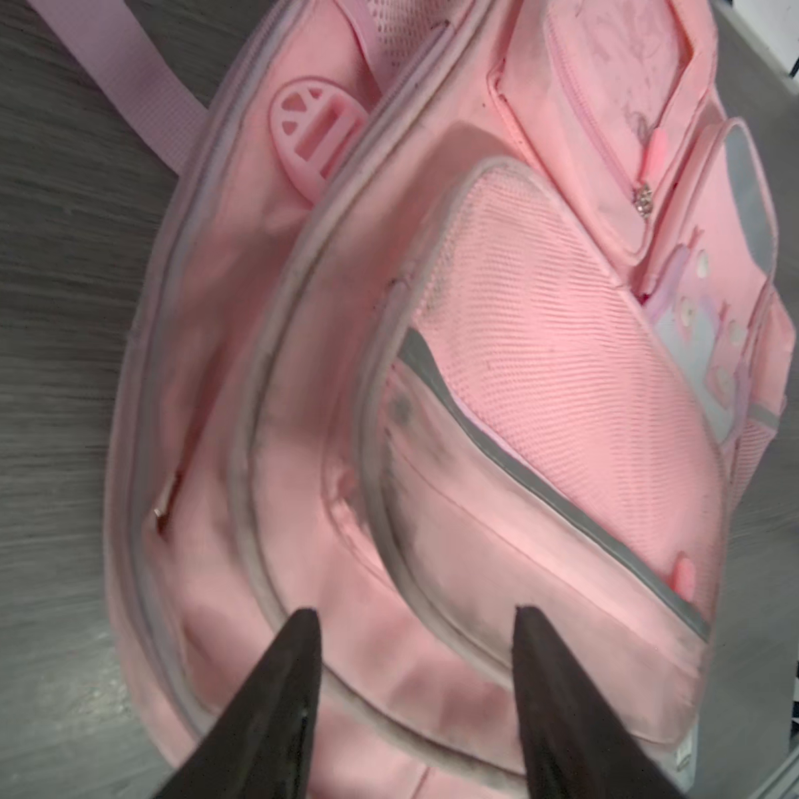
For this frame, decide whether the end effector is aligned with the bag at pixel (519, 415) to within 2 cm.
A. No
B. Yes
A
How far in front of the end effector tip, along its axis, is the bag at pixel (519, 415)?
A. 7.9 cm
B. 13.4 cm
A
